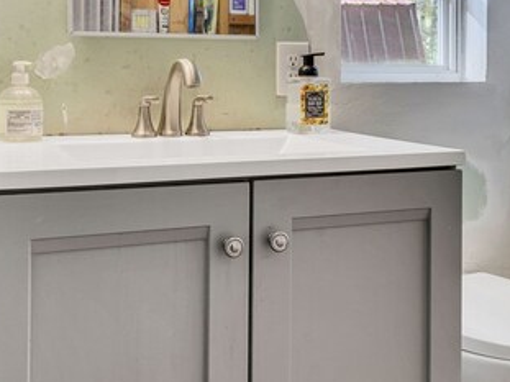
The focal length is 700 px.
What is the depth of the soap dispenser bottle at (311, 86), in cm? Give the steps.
Edges: (308, 51), (308, 130)
Physical size ≈ 18.8 cm
Size in the image = 130 - 51 = 79 px
Depth = focal length × physical size / size in the image = 700 × 18.8 / 79 = 166.6 cm
